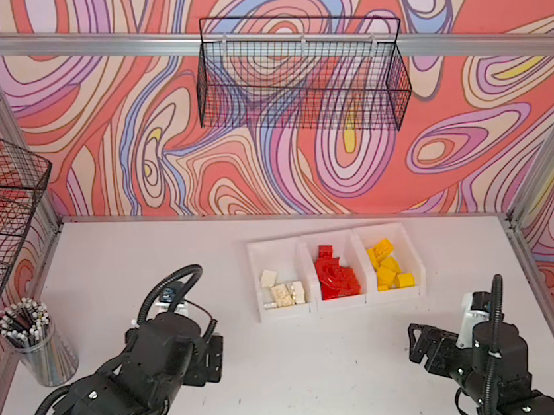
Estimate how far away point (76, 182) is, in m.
1.197
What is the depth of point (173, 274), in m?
0.533
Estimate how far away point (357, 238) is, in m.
1.101
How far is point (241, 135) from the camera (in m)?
1.118
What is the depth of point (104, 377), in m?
0.530
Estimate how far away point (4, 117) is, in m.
1.031
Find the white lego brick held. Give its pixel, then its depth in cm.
(281, 295), 106.8 cm
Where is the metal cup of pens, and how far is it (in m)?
(26, 325), 0.854 m
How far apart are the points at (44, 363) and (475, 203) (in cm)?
109.4
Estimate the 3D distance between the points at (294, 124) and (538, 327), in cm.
69.8
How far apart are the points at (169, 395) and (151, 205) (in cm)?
78.2
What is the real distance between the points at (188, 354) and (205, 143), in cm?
68.6
